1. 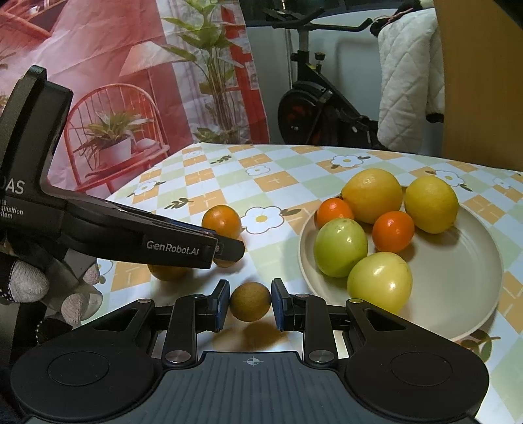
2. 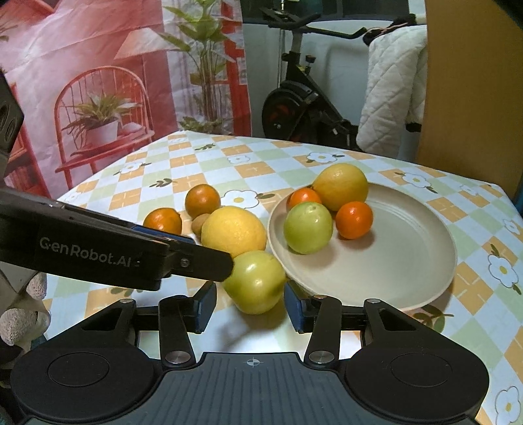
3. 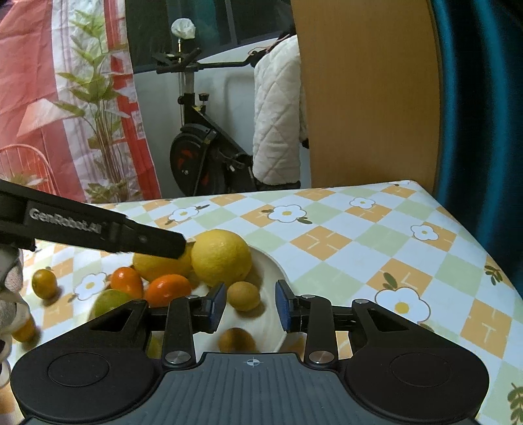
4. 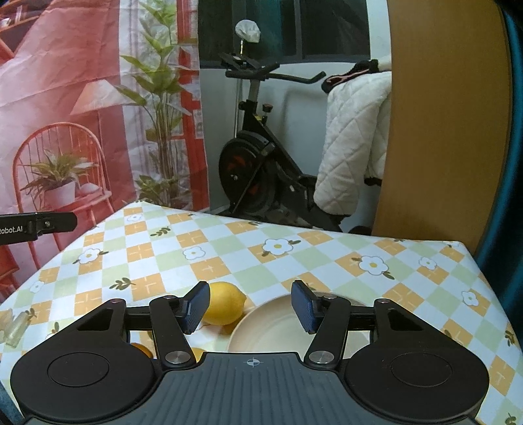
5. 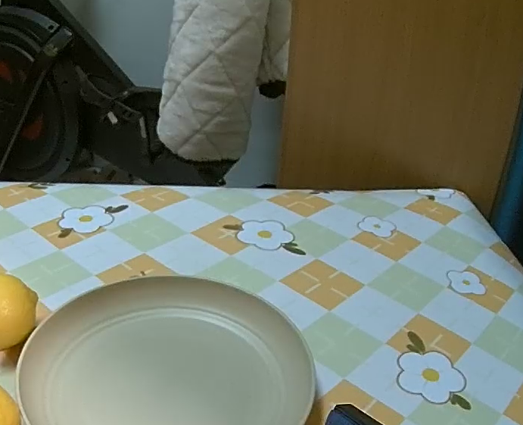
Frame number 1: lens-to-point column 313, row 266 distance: 7.9 inches
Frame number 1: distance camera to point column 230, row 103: 39.4 inches
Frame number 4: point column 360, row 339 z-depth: 9.3 inches
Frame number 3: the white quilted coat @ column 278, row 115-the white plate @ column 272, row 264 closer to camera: the white plate
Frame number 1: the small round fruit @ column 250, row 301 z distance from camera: 5.1 inches
